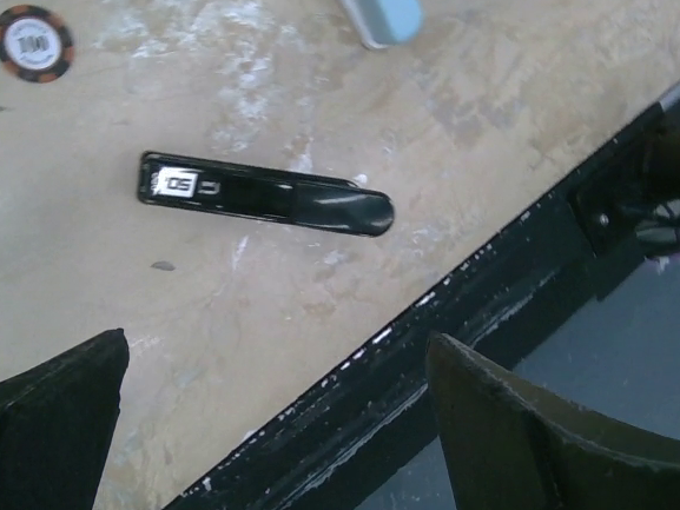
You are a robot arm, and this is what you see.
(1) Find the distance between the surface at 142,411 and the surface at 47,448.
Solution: Around 25.4 cm.
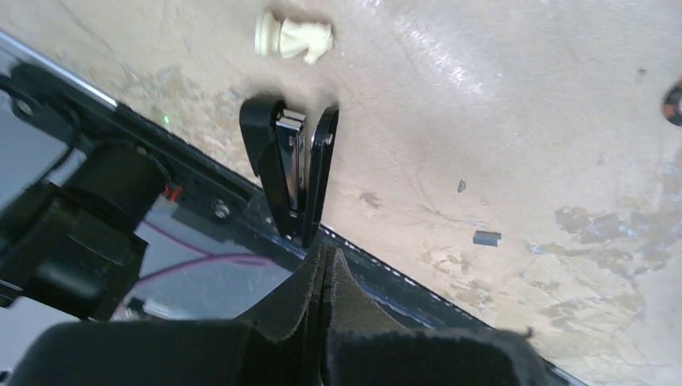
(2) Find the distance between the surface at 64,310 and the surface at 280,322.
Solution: Around 20.3 cm.
